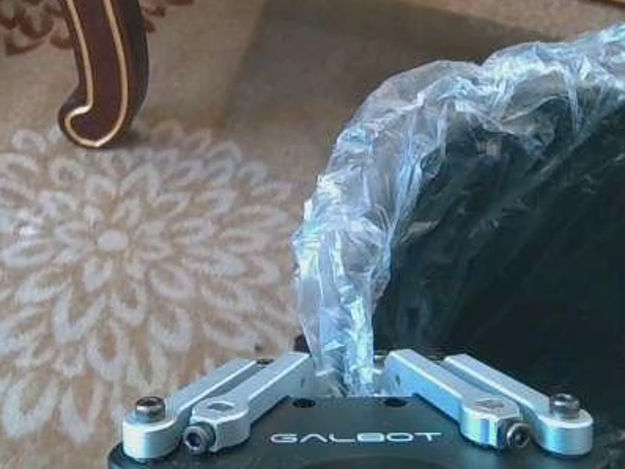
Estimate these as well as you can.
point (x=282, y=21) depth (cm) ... 107.9
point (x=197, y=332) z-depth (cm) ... 60.4
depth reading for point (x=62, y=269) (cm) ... 62.3
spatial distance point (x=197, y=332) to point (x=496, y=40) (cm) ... 88.4
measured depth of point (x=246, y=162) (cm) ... 79.2
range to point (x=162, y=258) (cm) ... 65.9
